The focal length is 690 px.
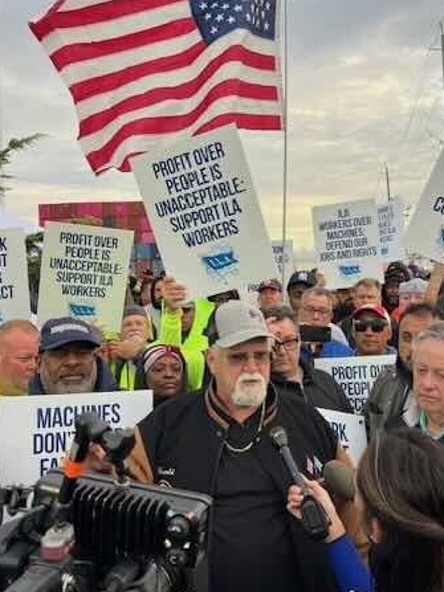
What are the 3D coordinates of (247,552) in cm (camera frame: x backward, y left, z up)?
(-276, -10, -102)

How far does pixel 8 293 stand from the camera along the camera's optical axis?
20.5 feet

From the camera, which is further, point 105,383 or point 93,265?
point 93,265

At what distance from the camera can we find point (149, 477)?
9.60 feet

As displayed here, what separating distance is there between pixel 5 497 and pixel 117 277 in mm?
4222

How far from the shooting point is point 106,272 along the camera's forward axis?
600 centimetres

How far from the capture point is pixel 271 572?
2756mm

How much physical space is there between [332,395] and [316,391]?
131 millimetres

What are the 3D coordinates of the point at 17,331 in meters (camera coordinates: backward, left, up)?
(-4.22, 1.23, -0.22)

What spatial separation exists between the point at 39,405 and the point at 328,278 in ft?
23.3

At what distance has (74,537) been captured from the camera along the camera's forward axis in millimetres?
1602

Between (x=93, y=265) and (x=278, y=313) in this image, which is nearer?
(x=278, y=313)

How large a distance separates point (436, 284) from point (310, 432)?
121 inches

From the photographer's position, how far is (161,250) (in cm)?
504

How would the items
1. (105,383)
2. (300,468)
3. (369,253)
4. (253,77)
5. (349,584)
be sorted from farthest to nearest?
(369,253), (253,77), (105,383), (300,468), (349,584)

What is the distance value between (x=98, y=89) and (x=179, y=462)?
475 cm

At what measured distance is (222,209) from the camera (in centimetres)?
506

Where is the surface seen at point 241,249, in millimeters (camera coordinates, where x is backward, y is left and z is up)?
(-5004, -144, 334)

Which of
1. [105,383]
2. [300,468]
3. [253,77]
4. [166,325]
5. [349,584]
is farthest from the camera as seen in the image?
[253,77]

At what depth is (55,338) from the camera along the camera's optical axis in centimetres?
394

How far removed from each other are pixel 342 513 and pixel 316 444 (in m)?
0.31

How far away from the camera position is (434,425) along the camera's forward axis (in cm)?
313

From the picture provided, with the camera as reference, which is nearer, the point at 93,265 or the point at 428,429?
the point at 428,429
